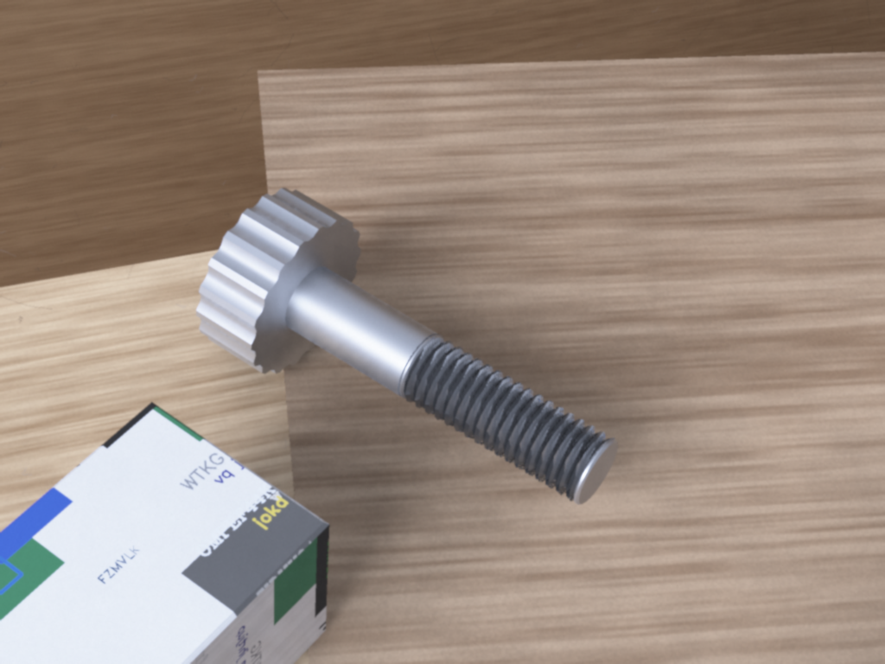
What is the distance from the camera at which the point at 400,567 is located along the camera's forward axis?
1.209ft

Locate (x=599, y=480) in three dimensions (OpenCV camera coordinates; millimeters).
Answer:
(32, 31, 368)

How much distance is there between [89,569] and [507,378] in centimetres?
9.8

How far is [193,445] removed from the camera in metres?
0.337

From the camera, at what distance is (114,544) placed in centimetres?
32.2

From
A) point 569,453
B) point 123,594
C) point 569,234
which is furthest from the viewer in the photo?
point 569,234

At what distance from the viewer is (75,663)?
0.305 metres

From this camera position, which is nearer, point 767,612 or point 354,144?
point 767,612

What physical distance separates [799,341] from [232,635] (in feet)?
0.542

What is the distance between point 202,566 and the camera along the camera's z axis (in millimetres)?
320

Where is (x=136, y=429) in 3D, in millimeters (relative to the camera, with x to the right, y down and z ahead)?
(-58, 18, 339)

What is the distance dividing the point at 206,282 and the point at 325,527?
0.075 m

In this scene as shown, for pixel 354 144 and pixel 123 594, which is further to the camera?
pixel 354 144

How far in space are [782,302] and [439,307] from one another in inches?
3.24

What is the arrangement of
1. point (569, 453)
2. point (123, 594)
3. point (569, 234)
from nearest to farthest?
point (123, 594) → point (569, 453) → point (569, 234)

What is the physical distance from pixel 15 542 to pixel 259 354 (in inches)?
3.17

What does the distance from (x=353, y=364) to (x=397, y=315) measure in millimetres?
14

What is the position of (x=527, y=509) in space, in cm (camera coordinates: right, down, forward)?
(1.8, 3.8, 38.0)

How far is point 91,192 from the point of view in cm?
87.5

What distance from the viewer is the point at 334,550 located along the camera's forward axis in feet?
1.215

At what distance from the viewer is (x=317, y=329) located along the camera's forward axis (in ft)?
1.250

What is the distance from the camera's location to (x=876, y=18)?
952 millimetres
